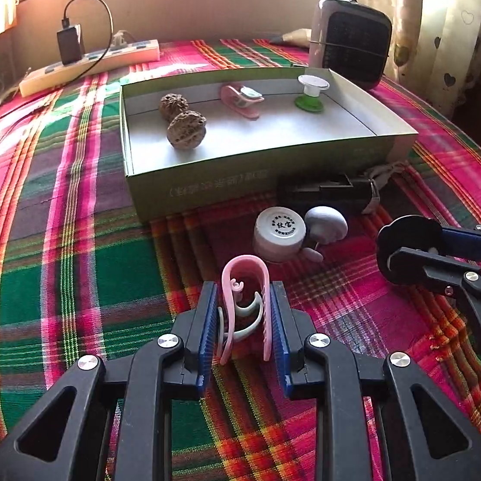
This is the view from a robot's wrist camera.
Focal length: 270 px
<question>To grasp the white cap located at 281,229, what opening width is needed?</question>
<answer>25 mm.</answer>
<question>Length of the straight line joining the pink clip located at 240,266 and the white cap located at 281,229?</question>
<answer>30 mm.</answer>
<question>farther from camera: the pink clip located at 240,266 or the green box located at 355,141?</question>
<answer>The green box.</answer>
